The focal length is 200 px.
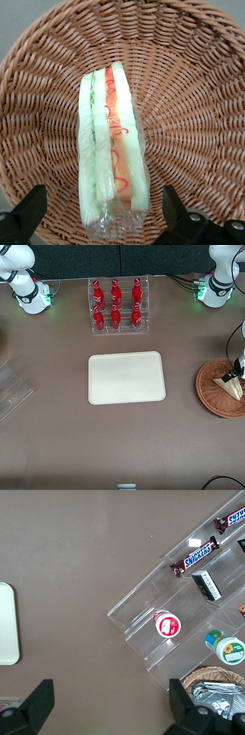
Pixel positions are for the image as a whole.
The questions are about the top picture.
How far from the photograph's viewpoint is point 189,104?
230mm

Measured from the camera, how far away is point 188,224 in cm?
9.8

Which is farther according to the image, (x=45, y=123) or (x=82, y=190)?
(x=45, y=123)

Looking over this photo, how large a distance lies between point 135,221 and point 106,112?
0.087 metres

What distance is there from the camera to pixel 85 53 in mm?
229

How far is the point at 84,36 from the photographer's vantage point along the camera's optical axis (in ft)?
0.701

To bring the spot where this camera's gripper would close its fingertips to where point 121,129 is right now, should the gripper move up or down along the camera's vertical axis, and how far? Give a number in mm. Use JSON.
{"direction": "up", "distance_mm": 49}

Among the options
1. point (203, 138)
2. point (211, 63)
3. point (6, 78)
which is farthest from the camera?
point (203, 138)

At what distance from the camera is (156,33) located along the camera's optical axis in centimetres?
21.6

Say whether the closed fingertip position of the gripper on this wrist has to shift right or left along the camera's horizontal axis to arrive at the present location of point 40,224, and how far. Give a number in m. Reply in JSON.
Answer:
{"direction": "left", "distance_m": 0.078}

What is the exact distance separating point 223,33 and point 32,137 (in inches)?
9.09

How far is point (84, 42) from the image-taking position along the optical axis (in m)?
0.219

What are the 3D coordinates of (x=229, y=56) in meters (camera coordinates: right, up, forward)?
(0.104, 0.065, 0.193)

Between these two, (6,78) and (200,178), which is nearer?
(6,78)

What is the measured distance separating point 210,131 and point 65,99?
0.581 feet

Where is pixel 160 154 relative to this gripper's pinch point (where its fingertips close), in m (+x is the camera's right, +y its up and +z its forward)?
(0.060, 0.015, 0.081)

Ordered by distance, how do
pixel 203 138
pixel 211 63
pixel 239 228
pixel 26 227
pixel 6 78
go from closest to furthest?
pixel 239 228
pixel 26 227
pixel 6 78
pixel 211 63
pixel 203 138

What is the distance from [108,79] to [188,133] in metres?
0.116

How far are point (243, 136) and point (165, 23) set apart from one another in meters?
0.144

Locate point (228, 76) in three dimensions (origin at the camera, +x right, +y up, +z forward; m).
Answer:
(0.110, 0.048, 0.205)

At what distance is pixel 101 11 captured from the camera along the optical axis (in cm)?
19.2

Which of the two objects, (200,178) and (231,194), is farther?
(200,178)

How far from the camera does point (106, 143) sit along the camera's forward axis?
15.4cm

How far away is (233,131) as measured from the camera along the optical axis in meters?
0.225

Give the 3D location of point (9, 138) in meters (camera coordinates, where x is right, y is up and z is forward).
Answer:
(-0.123, -0.018, 0.214)

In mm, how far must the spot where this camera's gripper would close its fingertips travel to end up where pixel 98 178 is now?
28

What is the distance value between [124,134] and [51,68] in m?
0.125
